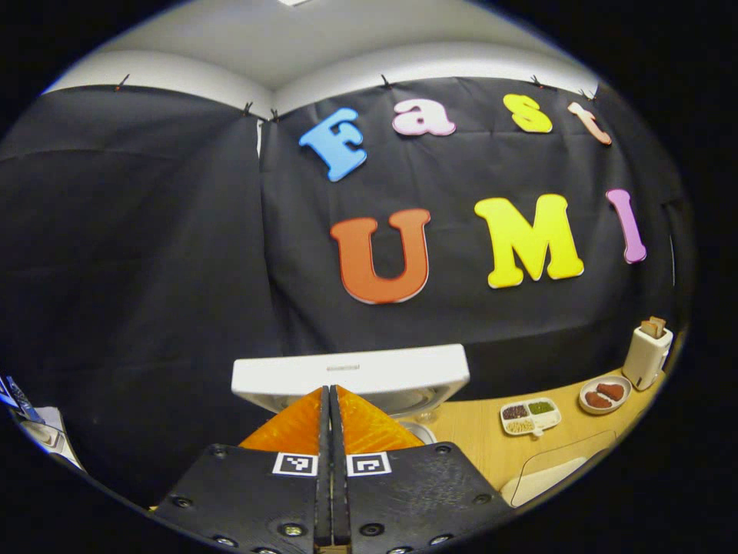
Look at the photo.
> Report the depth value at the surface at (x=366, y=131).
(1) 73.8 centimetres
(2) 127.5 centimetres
1
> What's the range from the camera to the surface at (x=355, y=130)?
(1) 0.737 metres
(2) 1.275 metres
1
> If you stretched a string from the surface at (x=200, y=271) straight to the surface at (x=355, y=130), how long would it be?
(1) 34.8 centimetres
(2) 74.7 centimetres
2
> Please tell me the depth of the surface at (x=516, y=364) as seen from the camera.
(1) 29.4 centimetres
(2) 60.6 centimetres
2
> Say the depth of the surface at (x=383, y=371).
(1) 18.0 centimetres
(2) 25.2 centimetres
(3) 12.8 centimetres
1
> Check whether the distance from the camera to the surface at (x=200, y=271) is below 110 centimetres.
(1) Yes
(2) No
1
